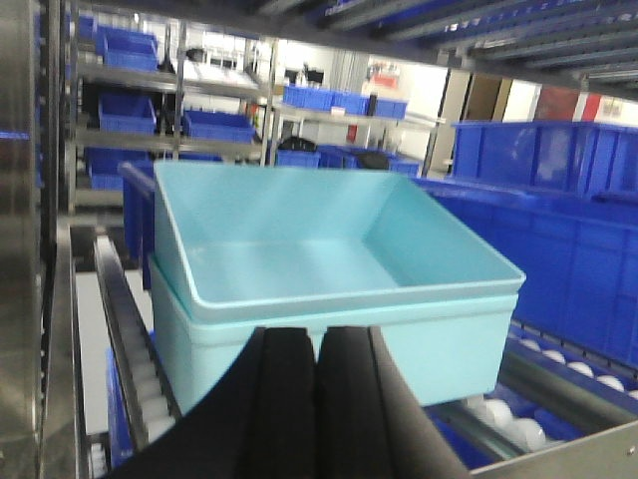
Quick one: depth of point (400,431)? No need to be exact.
Approx. 8 cm

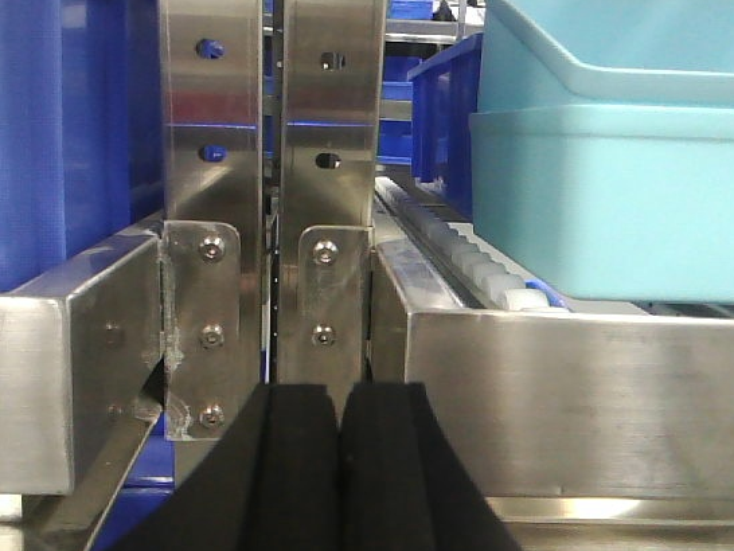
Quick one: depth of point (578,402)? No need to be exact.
Approx. 25 cm

